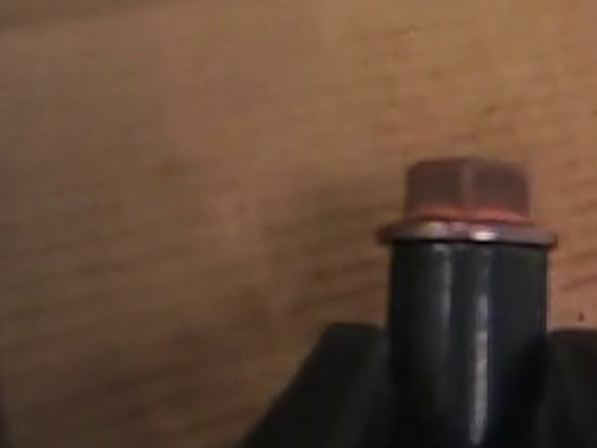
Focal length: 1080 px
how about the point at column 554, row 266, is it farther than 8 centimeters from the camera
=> Yes
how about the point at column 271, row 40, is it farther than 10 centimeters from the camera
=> Yes
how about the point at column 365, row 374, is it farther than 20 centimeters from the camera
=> No
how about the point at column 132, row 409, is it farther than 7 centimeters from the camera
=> Yes
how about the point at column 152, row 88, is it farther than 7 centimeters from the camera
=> Yes
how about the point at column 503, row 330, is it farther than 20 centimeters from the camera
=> No
